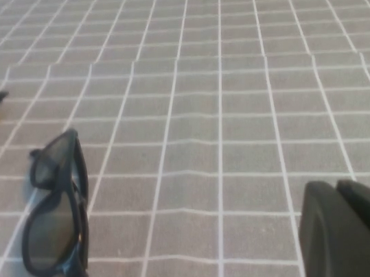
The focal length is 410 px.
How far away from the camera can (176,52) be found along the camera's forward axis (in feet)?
1.633

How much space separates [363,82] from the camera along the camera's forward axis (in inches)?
16.56

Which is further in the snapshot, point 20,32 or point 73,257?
point 20,32

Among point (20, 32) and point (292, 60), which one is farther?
point (20, 32)

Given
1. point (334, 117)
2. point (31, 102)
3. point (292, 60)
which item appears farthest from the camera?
point (292, 60)

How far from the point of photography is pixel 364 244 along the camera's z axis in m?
0.081

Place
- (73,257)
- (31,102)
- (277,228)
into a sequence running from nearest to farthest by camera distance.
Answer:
(73,257), (277,228), (31,102)

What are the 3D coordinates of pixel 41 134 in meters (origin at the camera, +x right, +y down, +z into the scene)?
(-0.134, -0.004, 0.385)

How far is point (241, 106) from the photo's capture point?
401 mm

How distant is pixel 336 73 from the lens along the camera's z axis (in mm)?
438

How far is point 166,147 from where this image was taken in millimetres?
360

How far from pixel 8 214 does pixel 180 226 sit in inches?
5.14

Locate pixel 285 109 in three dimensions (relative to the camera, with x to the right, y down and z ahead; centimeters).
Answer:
(9.4, -2.7, 39.2)

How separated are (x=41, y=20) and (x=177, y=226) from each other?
0.436 m

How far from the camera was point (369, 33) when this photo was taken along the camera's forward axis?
1.653 ft

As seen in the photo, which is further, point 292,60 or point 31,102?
point 292,60

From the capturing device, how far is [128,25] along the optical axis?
0.570 meters

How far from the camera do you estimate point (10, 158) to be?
35.9cm

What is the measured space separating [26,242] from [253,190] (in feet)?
0.548

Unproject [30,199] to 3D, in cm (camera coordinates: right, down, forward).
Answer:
(-12.0, 4.8, 31.9)

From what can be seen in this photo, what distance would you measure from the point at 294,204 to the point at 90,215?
0.149 m

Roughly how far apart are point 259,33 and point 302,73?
0.353 ft

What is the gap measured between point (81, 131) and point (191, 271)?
0.182m
